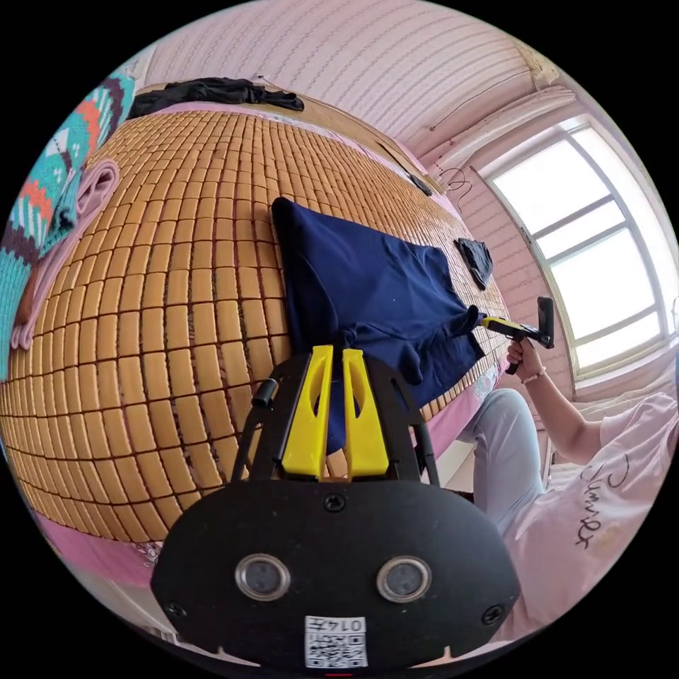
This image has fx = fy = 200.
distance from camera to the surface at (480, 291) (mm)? 699 mm
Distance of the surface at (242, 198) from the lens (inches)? 8.3 in
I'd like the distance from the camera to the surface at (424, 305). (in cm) 35.3 cm
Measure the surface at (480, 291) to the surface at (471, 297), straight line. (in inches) 7.6 in
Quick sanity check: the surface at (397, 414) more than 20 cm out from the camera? no
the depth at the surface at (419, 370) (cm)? 29.0 cm
